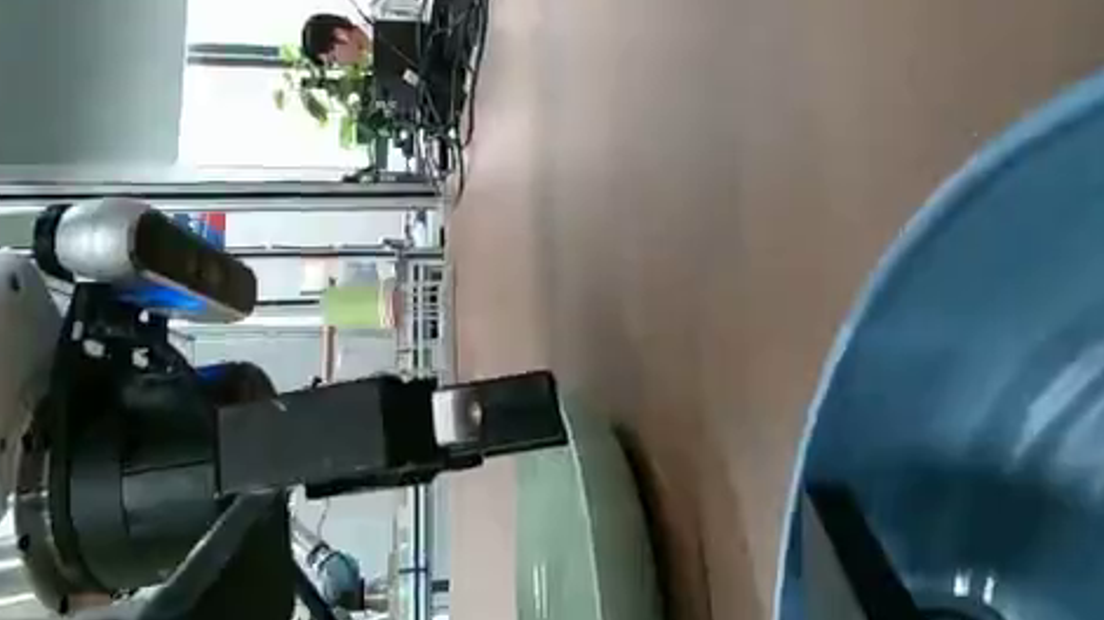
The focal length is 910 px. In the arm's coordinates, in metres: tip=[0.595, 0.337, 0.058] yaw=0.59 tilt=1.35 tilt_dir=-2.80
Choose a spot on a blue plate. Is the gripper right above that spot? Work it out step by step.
Blue plate: pixel (1084, 409)
Spot straight below the gripper: (888, 476)
Offset right in the image ≈ 0.054 m
Offset up in the image ≈ 0.019 m
Image right, in the arm's axes = (cos(yaw), sin(yaw)) = (cos(0.59), sin(0.59)) = (0.831, 0.556)
Image up, in the arm's axes = (-sin(yaw), cos(yaw)) = (-0.556, 0.831)
Move = offset right * image right + offset up * image up = 0.054 * (0.831, 0.556) + 0.019 * (-0.556, 0.831) = (0.034, 0.046) m
Goal = tip + move = (0.595, 0.337) + (0.034, 0.046) = (0.629, 0.383) m
Distance to move = sqrt(0.034^2 + 0.046^2) = 0.057 m
Lined up (within 0.02 m)? 0.057 >= 0.02, so no
